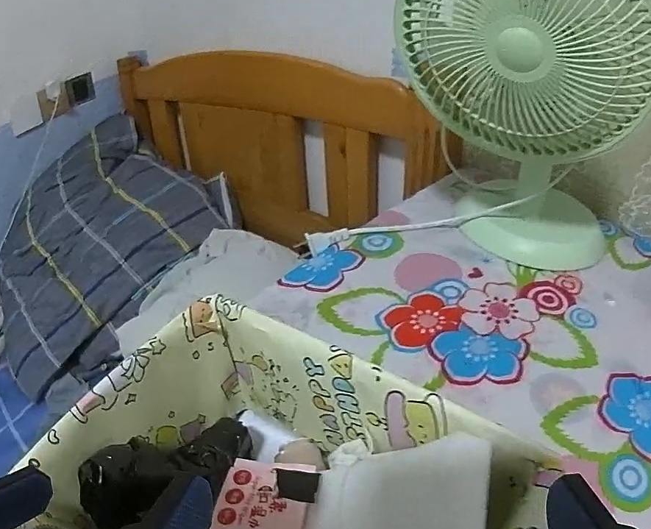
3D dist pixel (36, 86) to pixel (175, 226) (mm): 670
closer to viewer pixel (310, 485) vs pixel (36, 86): pixel (310, 485)
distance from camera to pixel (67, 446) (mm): 180
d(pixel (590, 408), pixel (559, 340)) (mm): 74
